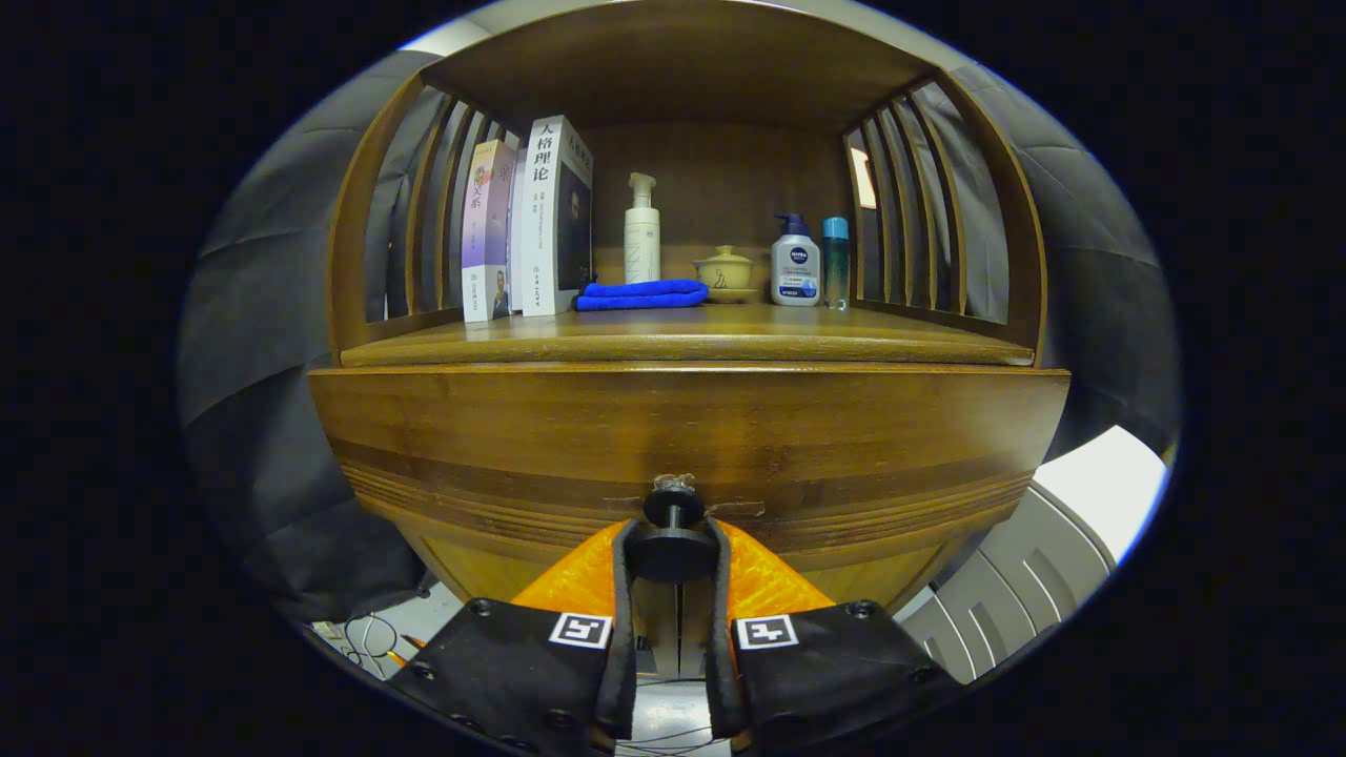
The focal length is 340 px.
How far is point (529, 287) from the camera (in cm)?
30.2
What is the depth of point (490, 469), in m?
0.156
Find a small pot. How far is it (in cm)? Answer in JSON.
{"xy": [727, 269], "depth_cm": 39.1}
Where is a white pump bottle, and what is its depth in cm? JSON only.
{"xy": [643, 217], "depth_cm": 36.4}
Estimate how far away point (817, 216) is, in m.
0.449
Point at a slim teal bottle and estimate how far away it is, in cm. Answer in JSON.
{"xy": [834, 224], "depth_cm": 36.9}
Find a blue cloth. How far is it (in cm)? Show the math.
Pixel: (675, 292)
Opposite edges: (578, 297), (707, 292)
Apparent span = sqrt((707 - 578)^2 + (297 - 292)^2) = 129 px
Physical span: about 13.5 cm
Distance = focal length * physical span / apparent span = 340 * 13.5 / 129 = 35.6 cm
